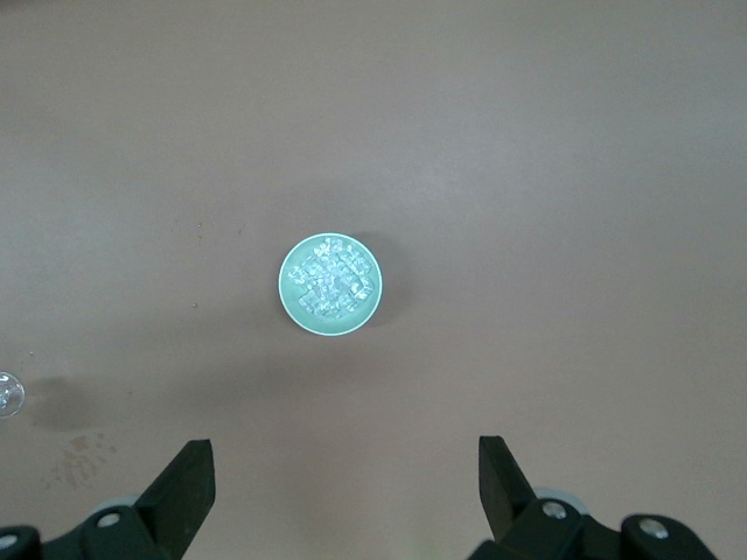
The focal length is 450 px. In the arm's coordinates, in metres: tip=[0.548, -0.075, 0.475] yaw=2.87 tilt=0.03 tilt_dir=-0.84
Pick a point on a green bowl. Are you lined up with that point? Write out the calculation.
Green bowl: at (328, 327)
Going straight down, the gripper lands at: (372, 293)
Error right in the image ~ -0.060 m
Error up in the image ~ -0.046 m
Image right, in the arm's axes = (cos(yaw), sin(yaw)) = (cos(2.87), sin(2.87)) = (-0.963, 0.268)
Image up, in the arm's axes = (-sin(yaw), cos(yaw)) = (-0.268, -0.963)
Move = error right * image right + error up * image up = -0.060 * (-0.963, 0.268) + (-0.046) * (-0.268, -0.963) = (0.070, 0.028) m
New position = tip + move = (0.548, -0.075) + (0.070, 0.028) = (0.618, -0.047) m
Length of the move = sqrt(0.070**2 + 0.028**2) = 0.075 m
Lined up (within 0.02 m)? 0.075 >= 0.02, so no
